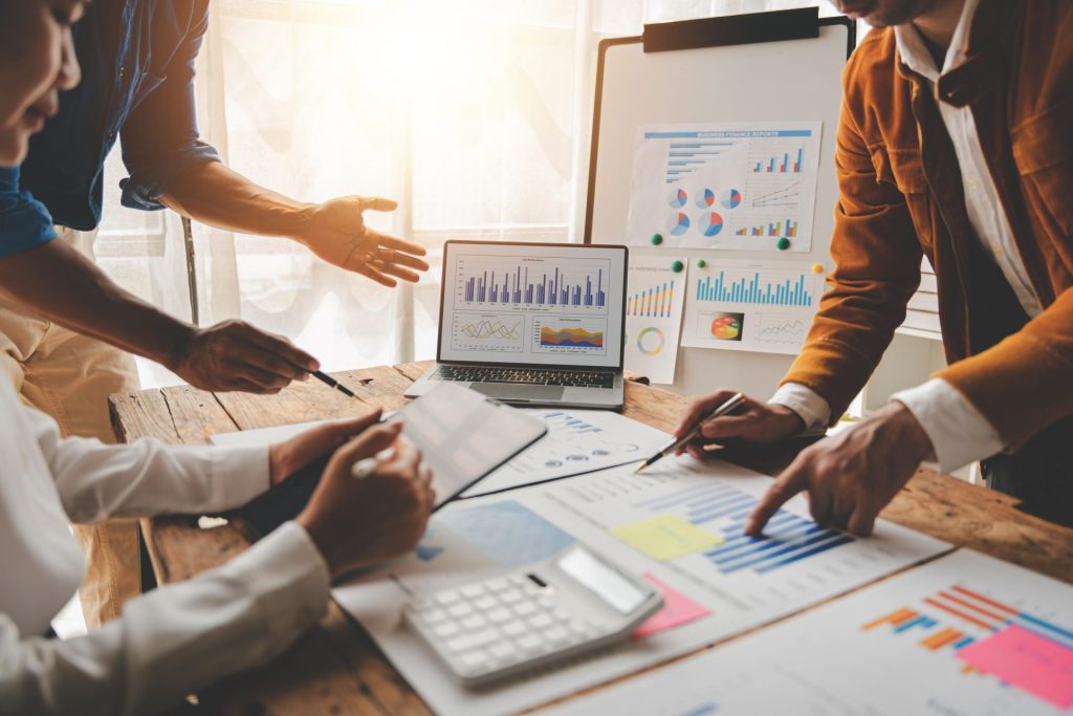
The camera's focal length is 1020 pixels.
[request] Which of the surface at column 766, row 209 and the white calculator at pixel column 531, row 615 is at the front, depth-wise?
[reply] the white calculator at pixel column 531, row 615
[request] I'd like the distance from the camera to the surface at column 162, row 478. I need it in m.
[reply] 0.888 meters
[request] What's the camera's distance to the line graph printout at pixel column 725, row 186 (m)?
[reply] 1.783 meters
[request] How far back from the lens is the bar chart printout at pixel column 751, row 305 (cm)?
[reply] 179.4 centimeters
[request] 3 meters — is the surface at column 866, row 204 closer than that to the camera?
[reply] yes
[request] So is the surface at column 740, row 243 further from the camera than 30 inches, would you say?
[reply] yes
